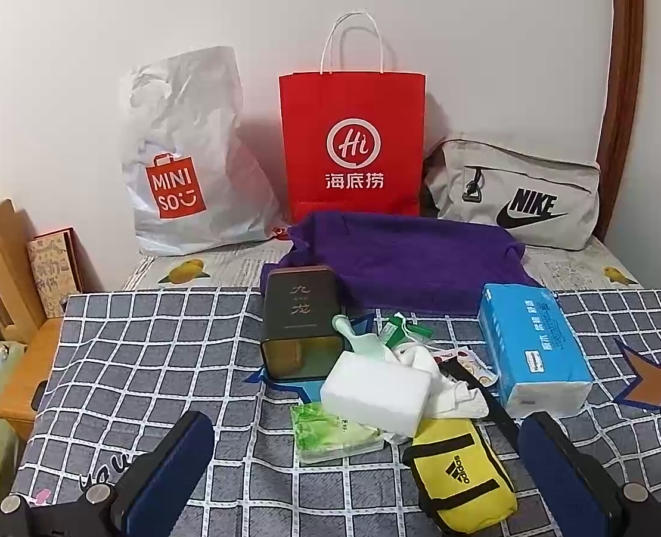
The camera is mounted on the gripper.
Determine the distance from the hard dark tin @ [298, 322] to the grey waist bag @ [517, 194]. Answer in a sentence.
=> Going straight from the hard dark tin @ [298, 322] to the grey waist bag @ [517, 194] covers 449 millimetres.
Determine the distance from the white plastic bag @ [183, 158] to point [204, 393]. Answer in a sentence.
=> Going straight from the white plastic bag @ [183, 158] to point [204, 393] covers 325 millimetres.
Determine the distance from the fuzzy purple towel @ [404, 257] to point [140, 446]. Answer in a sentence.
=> Going straight from the fuzzy purple towel @ [404, 257] to point [140, 446] covers 441 millimetres.
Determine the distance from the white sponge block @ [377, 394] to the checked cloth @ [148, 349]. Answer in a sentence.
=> Going straight from the white sponge block @ [377, 394] to the checked cloth @ [148, 349] covers 298 millimetres.
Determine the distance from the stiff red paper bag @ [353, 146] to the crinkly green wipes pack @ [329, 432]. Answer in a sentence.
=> Going straight from the stiff red paper bag @ [353, 146] to the crinkly green wipes pack @ [329, 432] covers 443 millimetres.
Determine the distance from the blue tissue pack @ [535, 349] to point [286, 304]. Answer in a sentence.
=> Going straight from the blue tissue pack @ [535, 349] to point [286, 304] covers 253 millimetres.
